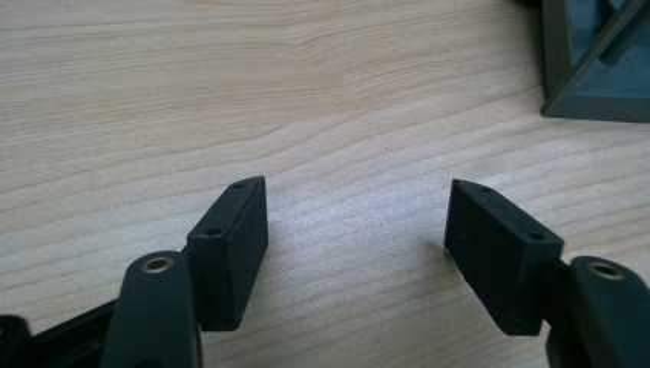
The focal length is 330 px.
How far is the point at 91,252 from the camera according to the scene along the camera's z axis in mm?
108

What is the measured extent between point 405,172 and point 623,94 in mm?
93

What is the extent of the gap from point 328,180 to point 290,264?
34mm

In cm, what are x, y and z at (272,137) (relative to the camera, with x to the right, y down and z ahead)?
(-2.1, -1.9, 13.3)

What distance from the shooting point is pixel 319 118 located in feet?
0.454

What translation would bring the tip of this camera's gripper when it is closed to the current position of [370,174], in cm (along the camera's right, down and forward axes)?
(0.7, -1.1, 1.3)

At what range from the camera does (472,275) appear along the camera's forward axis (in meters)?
0.083

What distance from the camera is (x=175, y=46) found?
15.5 cm

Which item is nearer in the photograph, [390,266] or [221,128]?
[390,266]

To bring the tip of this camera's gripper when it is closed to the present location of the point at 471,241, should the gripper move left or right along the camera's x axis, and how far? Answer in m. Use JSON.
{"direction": "right", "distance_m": 0.027}

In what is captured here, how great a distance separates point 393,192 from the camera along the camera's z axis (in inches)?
4.84

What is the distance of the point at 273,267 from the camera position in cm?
10.8

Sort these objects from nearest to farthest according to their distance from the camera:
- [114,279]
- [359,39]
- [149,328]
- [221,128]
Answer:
[149,328] → [114,279] → [221,128] → [359,39]

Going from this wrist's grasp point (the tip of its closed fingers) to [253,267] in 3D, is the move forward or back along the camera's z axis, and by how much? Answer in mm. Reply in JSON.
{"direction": "back", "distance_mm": 31}

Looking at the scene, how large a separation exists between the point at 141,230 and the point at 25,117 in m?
0.075

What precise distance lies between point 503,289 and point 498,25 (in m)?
0.155

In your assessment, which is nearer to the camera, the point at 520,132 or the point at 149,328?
the point at 149,328

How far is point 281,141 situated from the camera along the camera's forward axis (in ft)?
0.433

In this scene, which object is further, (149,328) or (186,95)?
(186,95)

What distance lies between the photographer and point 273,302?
0.337 feet

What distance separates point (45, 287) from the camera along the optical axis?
10.2 cm

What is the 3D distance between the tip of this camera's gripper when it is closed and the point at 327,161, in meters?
0.024

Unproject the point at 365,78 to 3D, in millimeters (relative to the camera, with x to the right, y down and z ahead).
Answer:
(18, -48, 150)

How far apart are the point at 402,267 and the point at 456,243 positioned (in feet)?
0.074

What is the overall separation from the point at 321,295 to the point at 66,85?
139 millimetres

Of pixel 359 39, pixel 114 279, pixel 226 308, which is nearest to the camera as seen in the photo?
pixel 226 308

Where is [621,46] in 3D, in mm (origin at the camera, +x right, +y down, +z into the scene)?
(114, -53, 127)
